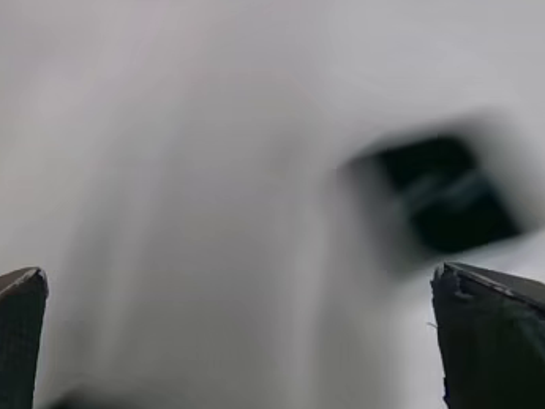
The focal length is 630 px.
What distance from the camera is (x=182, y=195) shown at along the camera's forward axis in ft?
0.655

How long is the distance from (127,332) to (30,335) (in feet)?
0.266

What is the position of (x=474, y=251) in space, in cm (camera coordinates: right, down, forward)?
(5.1, 1.2, 16.8)

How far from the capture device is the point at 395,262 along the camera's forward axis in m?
0.189

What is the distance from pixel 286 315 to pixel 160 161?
2.65 inches

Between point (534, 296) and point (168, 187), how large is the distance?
0.136 metres

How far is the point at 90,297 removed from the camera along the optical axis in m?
0.177

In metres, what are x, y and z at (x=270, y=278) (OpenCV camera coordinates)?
(-0.001, 0.022, 0.185)

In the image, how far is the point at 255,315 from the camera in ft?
0.582

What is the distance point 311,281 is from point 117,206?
65 millimetres

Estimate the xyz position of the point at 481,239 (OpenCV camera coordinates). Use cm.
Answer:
(5.3, 0.9, 17.0)

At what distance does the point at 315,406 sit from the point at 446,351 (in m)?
0.067

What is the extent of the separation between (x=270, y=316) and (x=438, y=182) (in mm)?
59

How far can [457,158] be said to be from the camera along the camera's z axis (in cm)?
18.4

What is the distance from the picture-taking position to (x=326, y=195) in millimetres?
202

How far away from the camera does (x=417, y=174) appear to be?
18.1 cm

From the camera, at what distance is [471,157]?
184 millimetres

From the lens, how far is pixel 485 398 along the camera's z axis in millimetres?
87
